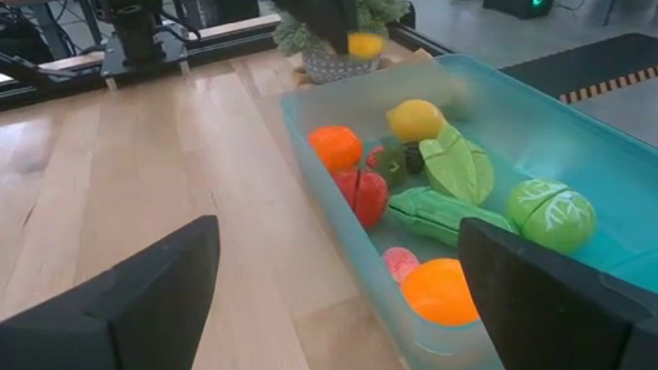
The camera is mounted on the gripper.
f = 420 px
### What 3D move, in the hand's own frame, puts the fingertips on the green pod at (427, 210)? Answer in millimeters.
right 75; down 73; forward 166

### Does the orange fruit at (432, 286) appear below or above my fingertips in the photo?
Below.

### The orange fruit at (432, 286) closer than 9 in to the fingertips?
Yes.

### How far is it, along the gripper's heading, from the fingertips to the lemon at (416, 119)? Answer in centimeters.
27.0

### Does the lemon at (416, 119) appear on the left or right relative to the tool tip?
right

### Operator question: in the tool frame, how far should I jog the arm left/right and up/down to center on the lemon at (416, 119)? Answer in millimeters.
right 89; down 33

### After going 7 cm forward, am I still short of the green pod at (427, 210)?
Yes.

